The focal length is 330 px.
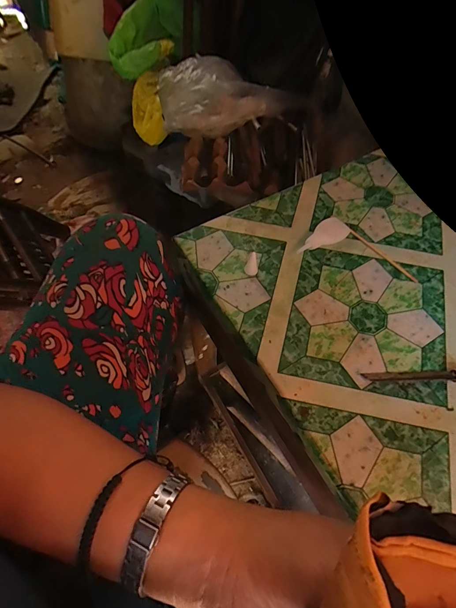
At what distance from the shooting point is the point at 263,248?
384 millimetres

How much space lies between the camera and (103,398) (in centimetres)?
33.9

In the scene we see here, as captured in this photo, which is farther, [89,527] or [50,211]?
[50,211]

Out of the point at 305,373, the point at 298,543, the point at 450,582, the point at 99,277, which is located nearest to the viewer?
the point at 450,582

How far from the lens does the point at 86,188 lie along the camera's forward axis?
996 millimetres

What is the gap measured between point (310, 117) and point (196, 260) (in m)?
0.472

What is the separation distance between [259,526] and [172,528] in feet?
0.155

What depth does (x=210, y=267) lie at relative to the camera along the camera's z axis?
37.0 centimetres

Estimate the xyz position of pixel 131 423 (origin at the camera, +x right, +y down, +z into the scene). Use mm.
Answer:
(-107, 131, 363)

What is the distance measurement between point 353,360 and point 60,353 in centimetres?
29.2

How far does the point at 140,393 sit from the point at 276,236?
9.52 inches

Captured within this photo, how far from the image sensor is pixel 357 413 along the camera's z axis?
0.303m

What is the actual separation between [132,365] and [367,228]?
1.059 ft

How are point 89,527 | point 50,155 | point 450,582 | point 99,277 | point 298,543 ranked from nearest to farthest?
point 450,582 → point 298,543 → point 89,527 → point 99,277 → point 50,155

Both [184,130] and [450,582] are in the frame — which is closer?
[450,582]

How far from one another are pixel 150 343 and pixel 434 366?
0.985 ft

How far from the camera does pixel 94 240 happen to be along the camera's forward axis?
1.189 ft

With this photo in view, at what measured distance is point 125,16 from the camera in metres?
0.717

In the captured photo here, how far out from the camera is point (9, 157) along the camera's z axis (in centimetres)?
118.8

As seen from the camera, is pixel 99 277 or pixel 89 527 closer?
pixel 89 527

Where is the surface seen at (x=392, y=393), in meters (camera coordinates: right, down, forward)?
(0.156, 0.085, 0.313)

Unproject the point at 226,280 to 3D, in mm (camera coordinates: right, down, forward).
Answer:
(-2, -25, 362)

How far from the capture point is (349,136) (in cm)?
66.9
